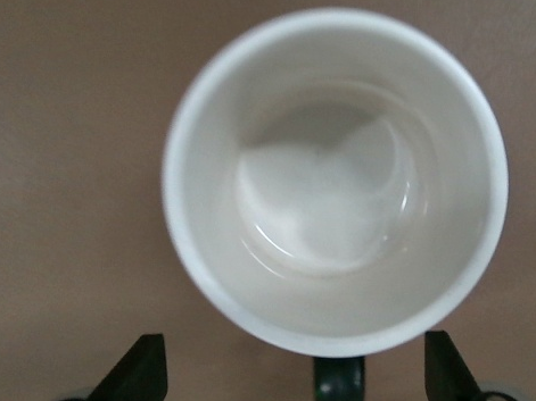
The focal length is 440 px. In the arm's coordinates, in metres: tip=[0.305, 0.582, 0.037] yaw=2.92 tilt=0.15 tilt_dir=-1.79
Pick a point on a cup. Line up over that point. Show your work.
Cup: pixel (336, 159)
Spot straight below the gripper: (296, 334)
Gap right in the image ≈ 0.018 m
Gap up in the image ≈ 0.070 m
Image right, in the arm's axes = (cos(yaw), sin(yaw)) = (cos(2.92), sin(2.92)) = (-0.976, 0.220)
Image up, in the arm's axes = (-sin(yaw), cos(yaw)) = (-0.220, -0.976)
Move = gap right × image right + gap up × image up = 0.018 × (-0.976, 0.220) + 0.070 × (-0.220, -0.976) = (-0.033, -0.064) m
Target = tip + move = (0.305, 0.582) + (-0.033, -0.064) = (0.272, 0.518) m
Distance to move = √((-0.033)² + (-0.064)²) = 0.072 m
Already lined up (within 0.02 m)? 0.072 ≥ 0.02, so no
